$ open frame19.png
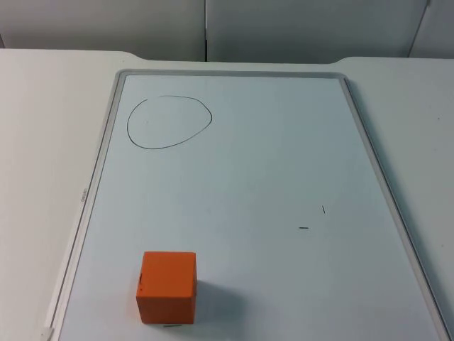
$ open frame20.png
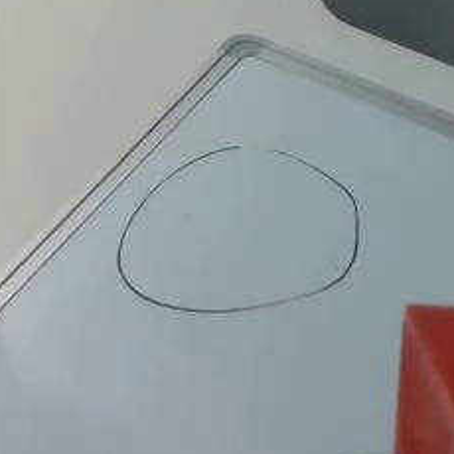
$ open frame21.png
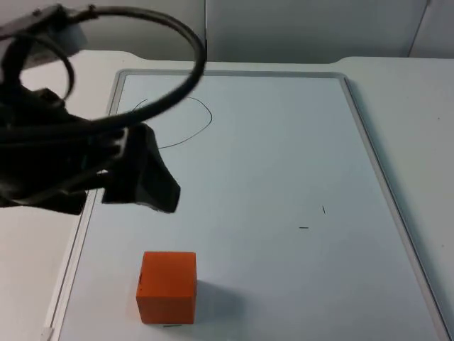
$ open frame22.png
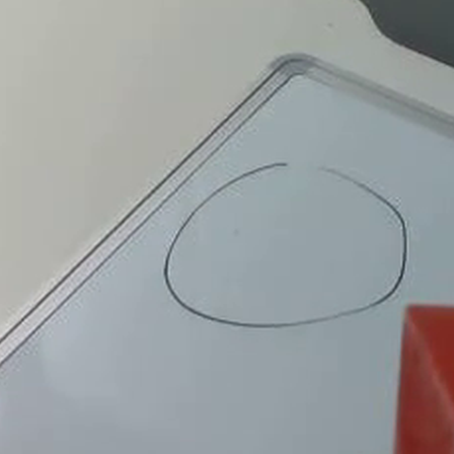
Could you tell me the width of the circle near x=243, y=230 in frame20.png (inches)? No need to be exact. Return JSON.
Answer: {"estimate_in": 5}
